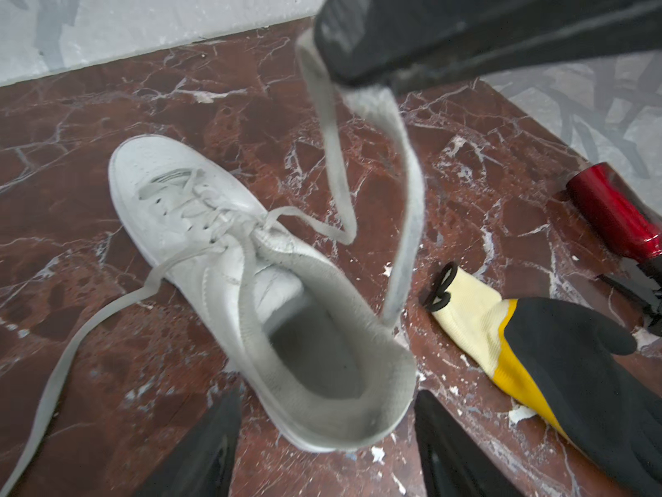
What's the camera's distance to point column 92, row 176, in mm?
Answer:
262 millimetres
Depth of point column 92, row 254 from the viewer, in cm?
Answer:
23.0 centimetres
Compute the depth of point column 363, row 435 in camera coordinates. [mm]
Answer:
109 millimetres
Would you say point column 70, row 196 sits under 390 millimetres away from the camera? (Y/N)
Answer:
Y
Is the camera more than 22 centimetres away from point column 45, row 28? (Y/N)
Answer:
Y
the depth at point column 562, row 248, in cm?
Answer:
34.3 centimetres
